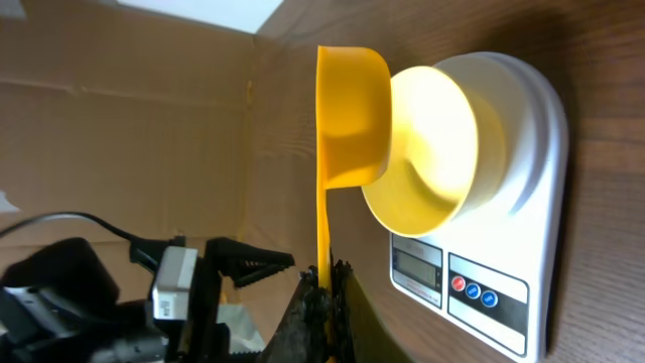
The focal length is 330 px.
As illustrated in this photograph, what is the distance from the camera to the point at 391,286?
37.1 centimetres

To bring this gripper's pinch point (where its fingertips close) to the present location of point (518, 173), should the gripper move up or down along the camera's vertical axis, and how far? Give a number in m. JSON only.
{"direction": "up", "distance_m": 0.039}

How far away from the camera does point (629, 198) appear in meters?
0.186

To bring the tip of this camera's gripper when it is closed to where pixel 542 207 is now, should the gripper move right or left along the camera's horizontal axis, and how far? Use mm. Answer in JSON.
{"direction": "right", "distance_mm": 143}

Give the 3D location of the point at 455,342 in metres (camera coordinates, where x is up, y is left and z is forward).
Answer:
(-0.146, -0.122, 0.291)

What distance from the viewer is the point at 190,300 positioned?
0.267 m

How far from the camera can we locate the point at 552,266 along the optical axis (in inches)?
8.32

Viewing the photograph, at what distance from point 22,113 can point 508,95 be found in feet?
3.274

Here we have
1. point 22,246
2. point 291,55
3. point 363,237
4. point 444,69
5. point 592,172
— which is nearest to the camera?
point 592,172

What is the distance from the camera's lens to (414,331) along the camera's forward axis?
13.25 inches

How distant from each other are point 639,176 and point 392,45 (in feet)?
0.889

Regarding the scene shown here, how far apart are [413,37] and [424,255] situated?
22.8cm

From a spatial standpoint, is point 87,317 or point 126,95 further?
point 126,95

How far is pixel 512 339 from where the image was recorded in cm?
22.7

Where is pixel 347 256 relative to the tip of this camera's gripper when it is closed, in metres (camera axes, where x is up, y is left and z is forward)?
(-0.072, -0.039, 0.362)

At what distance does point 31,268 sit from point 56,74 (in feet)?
2.446

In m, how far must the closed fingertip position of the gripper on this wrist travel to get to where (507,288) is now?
0.191

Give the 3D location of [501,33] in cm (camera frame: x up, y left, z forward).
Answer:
(11.7, -14.6, 25.9)

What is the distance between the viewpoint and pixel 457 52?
29.8cm

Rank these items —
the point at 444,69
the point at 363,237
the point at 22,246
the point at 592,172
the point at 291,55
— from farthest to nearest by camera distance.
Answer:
1. the point at 22,246
2. the point at 291,55
3. the point at 363,237
4. the point at 444,69
5. the point at 592,172

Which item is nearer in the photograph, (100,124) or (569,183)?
(569,183)

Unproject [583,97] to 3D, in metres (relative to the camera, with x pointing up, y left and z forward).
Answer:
(0.053, -0.170, 0.208)

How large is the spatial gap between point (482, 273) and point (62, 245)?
1.130 feet

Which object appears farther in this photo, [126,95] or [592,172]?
[126,95]

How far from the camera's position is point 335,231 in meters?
0.489

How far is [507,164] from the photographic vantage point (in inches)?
8.27

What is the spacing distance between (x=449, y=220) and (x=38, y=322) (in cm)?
31.7
